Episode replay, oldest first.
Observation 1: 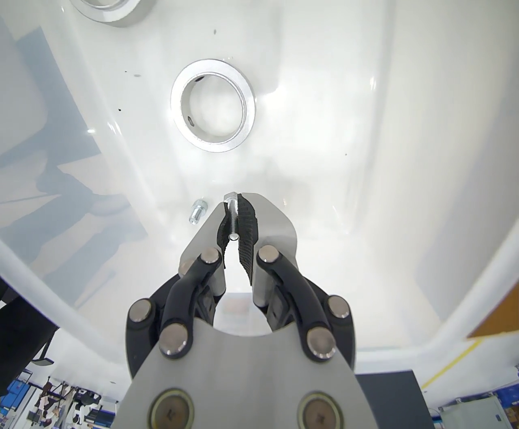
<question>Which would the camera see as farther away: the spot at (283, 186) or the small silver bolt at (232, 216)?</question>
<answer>The spot at (283, 186).</answer>
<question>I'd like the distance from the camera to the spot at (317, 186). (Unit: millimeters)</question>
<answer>Roughly 148 millimeters.</answer>
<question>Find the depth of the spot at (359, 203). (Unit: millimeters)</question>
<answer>Roughly 153 millimeters.</answer>
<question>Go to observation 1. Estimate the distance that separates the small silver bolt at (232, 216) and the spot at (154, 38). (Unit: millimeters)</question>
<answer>Roughly 110 millimeters.</answer>
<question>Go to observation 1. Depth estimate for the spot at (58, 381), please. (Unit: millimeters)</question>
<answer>Roughly 2955 millimeters.</answer>
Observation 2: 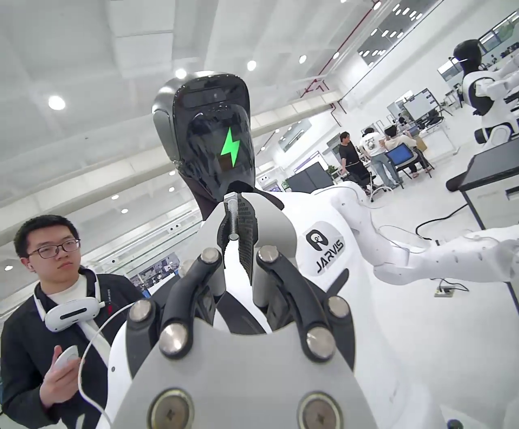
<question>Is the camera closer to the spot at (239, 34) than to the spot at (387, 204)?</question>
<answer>No.</answer>
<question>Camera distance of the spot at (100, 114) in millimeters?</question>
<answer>Roughly 3689 millimeters.</answer>
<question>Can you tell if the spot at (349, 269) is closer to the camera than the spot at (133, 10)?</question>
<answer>Yes.</answer>
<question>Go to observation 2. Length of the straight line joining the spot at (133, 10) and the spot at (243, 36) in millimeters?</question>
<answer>Roughly 2094 millimeters.</answer>
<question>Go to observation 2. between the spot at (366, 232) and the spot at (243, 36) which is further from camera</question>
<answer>The spot at (243, 36).</answer>
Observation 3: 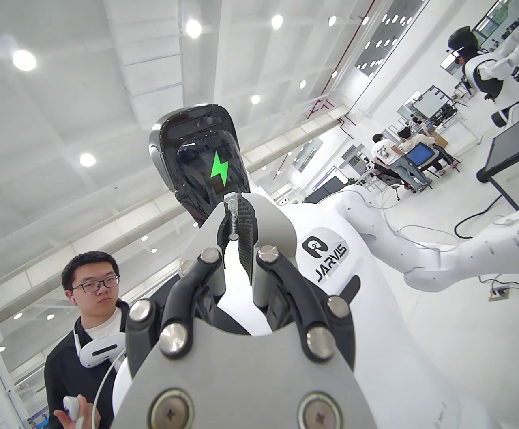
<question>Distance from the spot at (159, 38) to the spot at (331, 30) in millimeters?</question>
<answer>Roughly 4369 millimeters.</answer>
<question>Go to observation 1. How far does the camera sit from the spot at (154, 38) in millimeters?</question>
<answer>Roughly 104 millimeters.</answer>
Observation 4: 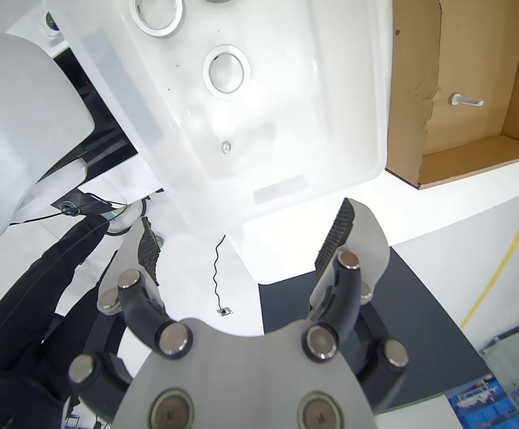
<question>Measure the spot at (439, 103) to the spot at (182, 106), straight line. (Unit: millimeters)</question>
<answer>Roughly 327 millimeters.</answer>
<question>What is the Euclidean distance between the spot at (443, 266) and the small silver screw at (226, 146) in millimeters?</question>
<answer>Roughly 2236 millimeters.</answer>
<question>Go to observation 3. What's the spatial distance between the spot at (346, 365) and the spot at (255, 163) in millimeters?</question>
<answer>Roughly 5857 millimeters.</answer>
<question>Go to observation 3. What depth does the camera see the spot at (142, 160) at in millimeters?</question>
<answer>Roughly 4350 millimeters.</answer>
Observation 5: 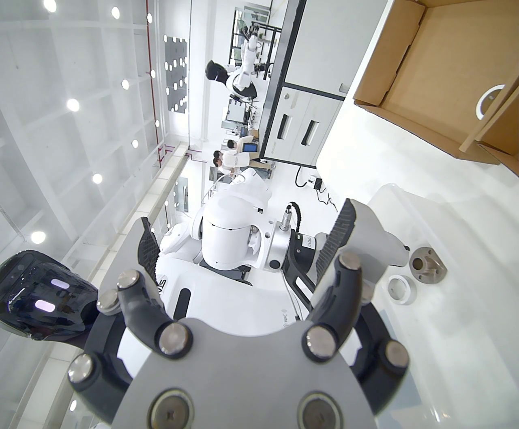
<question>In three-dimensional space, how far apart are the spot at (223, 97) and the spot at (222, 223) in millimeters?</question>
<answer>Roughly 6728 millimeters.</answer>
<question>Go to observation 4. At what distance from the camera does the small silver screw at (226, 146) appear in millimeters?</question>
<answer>Roughly 250 millimeters.</answer>
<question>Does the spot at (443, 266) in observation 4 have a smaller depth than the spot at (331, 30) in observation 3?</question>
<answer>Yes.</answer>
